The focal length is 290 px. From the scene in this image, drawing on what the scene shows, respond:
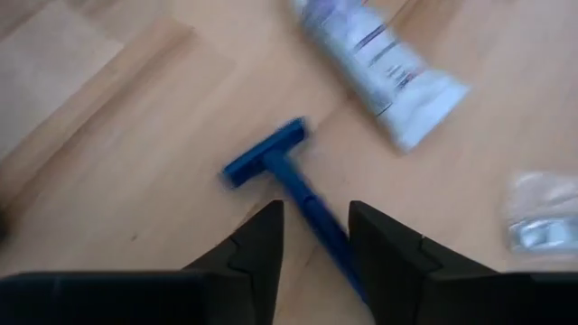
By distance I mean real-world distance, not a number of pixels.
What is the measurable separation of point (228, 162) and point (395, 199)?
0.074 meters

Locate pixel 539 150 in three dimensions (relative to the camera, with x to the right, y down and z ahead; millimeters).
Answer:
(119, -7, 138)

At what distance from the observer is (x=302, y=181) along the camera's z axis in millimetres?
118

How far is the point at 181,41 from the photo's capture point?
0.136 m

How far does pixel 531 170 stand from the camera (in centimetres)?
13.6

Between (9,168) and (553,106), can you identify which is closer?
(9,168)

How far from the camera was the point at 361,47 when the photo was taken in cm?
12.3

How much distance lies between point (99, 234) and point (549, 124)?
210 millimetres

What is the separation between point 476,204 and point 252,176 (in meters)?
0.100

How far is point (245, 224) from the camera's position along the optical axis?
85 mm

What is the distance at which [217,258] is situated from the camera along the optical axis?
6.5 cm

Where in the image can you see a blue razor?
[293,184]

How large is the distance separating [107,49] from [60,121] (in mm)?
38

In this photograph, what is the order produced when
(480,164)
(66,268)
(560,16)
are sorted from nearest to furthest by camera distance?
(66,268) < (480,164) < (560,16)

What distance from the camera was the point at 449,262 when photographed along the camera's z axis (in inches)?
2.40

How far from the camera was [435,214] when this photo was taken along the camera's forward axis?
128 mm

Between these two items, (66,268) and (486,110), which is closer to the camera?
(66,268)

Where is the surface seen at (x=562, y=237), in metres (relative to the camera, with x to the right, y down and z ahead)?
(0.115, 0.031, 0.123)
